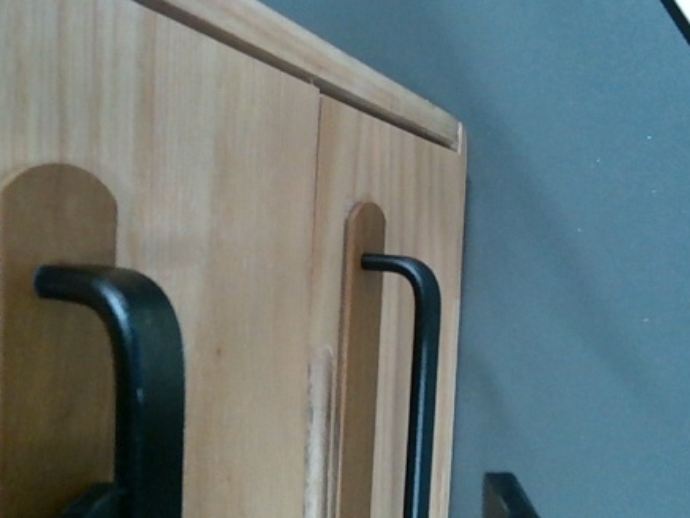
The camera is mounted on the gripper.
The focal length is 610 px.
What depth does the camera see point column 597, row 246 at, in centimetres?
33.9
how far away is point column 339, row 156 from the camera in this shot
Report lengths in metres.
0.237
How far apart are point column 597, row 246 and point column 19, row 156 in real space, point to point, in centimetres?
29.9
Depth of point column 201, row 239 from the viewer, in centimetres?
17.0
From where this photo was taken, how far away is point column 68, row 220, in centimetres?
12.9
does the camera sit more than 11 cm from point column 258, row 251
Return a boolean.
True
